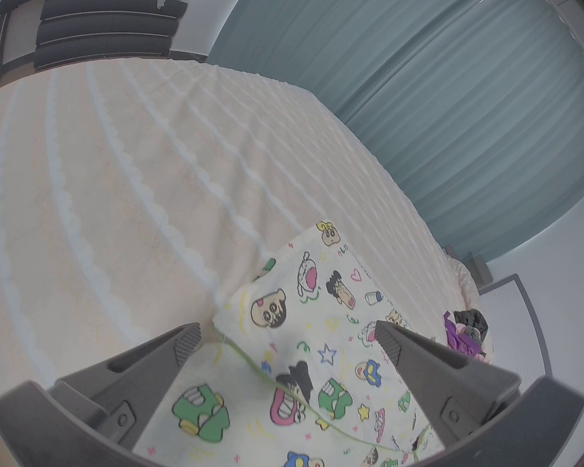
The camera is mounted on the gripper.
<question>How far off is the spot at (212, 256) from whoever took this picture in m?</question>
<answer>Close to 0.17 m.</answer>
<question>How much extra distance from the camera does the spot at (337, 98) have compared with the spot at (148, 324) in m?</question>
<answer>Something like 1.06 m.</answer>
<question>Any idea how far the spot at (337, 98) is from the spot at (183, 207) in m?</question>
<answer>Just about 1.46 m.</answer>
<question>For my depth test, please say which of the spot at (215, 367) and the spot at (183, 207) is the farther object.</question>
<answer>Looks like the spot at (183, 207).</answer>
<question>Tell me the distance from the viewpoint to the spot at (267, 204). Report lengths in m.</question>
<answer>I'd say 0.26 m.</answer>
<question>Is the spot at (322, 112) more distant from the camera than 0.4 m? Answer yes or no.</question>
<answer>Yes</answer>
